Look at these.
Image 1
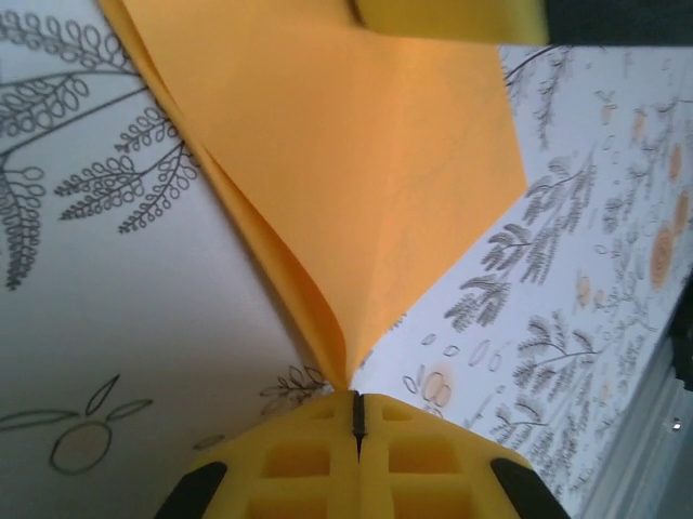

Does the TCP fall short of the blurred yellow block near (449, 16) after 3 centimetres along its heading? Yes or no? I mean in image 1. no
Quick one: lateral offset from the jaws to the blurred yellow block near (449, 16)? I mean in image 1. Close to 1.6 centimetres right.
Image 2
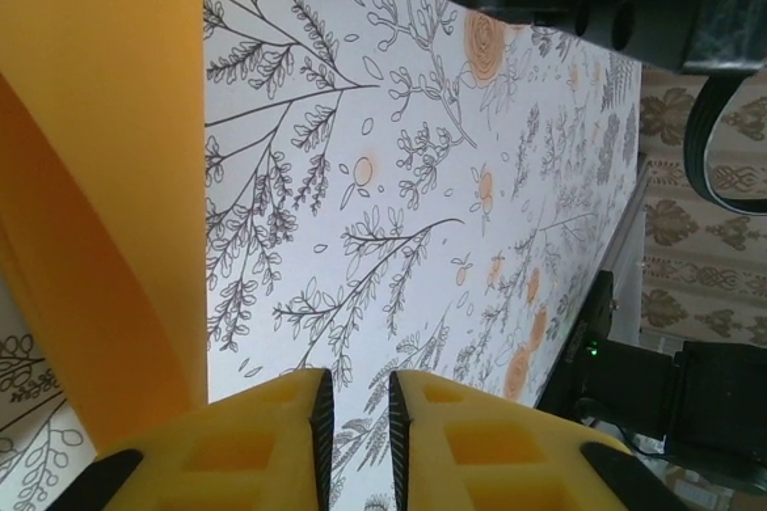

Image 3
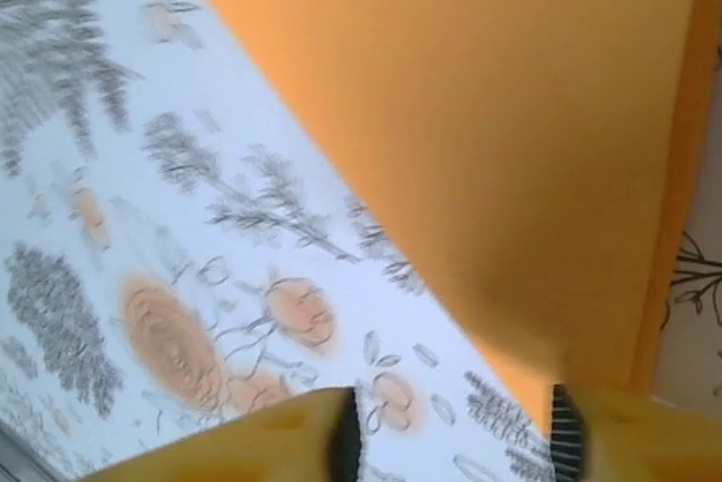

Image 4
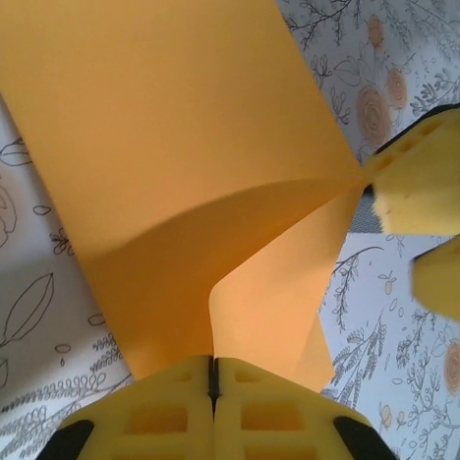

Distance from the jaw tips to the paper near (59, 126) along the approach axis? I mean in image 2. About 1.2 centimetres.
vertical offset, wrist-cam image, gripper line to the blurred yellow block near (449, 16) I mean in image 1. 7.8 centimetres up relative to the gripper axis.
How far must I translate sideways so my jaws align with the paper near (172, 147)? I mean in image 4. Looks like 1.3 centimetres left.
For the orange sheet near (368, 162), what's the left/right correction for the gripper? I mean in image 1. It's 0.2 centimetres right.
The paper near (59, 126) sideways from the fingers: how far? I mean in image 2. About 5.0 centimetres left, I think.
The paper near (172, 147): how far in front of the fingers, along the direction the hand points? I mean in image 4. 6.2 centimetres more.
